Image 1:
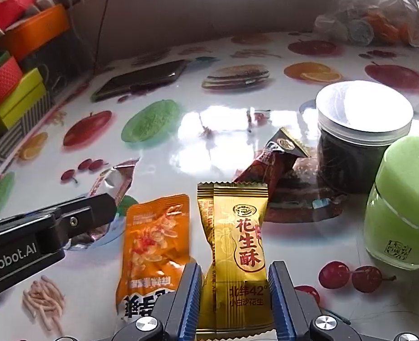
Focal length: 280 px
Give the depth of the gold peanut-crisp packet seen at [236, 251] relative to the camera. about 4.6 inches
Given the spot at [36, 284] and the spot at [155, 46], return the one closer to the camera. the spot at [36, 284]
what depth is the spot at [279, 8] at about 19.8 inches
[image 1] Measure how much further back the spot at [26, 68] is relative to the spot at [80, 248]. about 11.4 inches
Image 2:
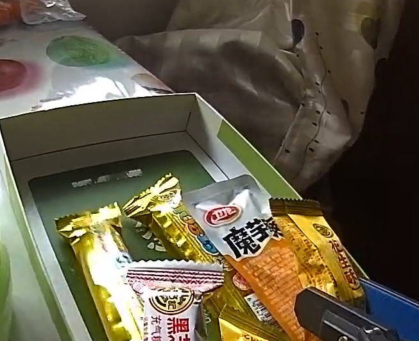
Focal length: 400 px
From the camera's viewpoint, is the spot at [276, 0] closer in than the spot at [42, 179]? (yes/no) no
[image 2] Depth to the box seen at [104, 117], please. about 10.3 inches
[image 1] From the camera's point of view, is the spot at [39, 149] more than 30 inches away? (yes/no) no
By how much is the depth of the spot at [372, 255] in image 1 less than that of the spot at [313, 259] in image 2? 1.3 inches
